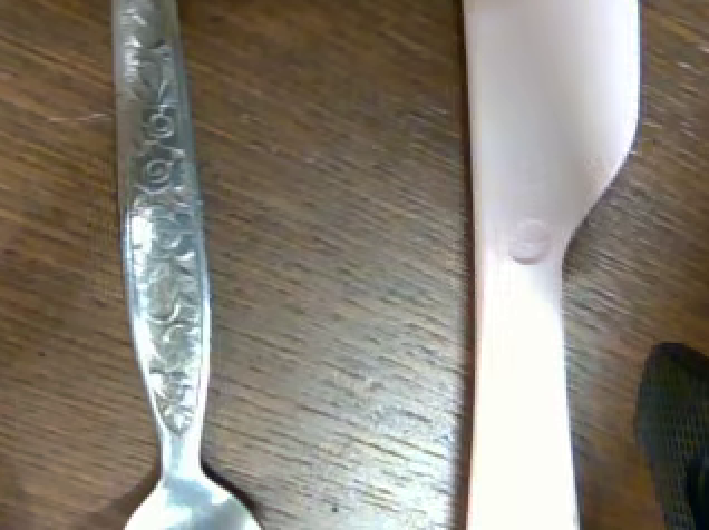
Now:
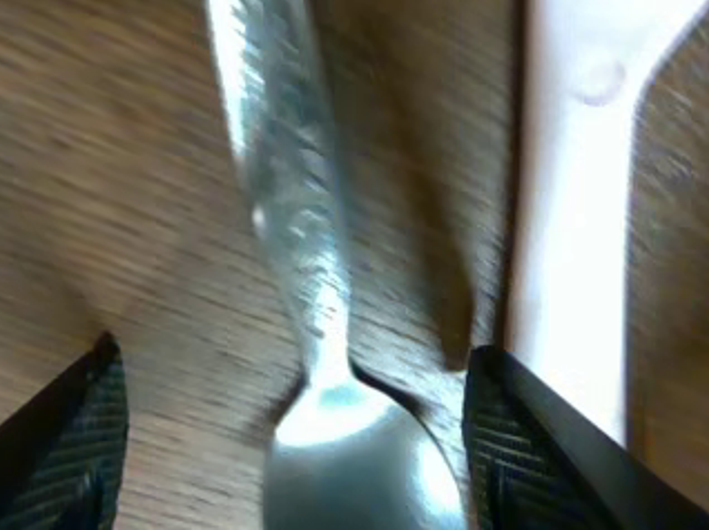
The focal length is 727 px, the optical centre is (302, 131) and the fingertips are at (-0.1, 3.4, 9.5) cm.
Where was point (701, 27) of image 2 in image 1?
[610, 199]
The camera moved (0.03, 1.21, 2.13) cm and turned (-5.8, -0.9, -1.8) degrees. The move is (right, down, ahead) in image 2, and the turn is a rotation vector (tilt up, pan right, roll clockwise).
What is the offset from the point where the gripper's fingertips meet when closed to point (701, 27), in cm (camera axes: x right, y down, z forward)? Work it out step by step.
Same point in image 1: (610, 199)
Lens distortion: small
Corrected for the turn = (610, 199) rotated by (5.8, 0.9, 1.8) degrees = (621, 135)
Disparity in y = 135 - 27 = 108 px
Pixels from centre = 135 - 131 = 4 px
Depth = (focal length × move down - pixels from centre × move ahead) / disparity = (727 × 1.21 - 4 × 2.13) / 108 = (879.67 - 8.52) / 108 = 871.15 / 108 = 8.1 cm
Right of the camera = (x - centre x) × depth / focal length = (701 - 302) × 8.1 / 727 = 4.4 cm
Down from the camera = (y - centre y) × depth / focal length = (27 - 131) × 8.1 / 727 = -1.2 cm
Offset = (right, down, depth) - fingertips = (4.4, -1.2, 8.1) - (-0.1, 3.4, 9.5) = (4.5, -4.6, -1.4) cm
Between the fingers? no
